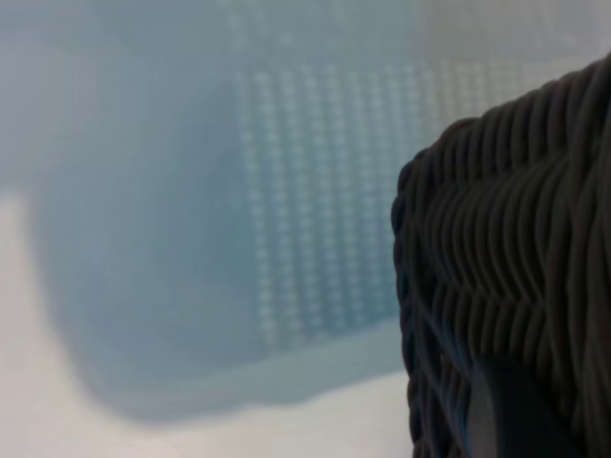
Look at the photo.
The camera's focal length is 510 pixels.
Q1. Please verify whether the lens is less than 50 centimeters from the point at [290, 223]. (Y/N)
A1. Y.

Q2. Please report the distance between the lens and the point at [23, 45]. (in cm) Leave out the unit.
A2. 20.9

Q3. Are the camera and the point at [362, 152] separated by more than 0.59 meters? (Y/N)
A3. N.

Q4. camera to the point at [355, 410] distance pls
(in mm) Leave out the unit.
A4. 264

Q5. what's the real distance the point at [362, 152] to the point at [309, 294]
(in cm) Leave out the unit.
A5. 7.6

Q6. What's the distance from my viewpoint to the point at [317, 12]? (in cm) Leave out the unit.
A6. 24.3

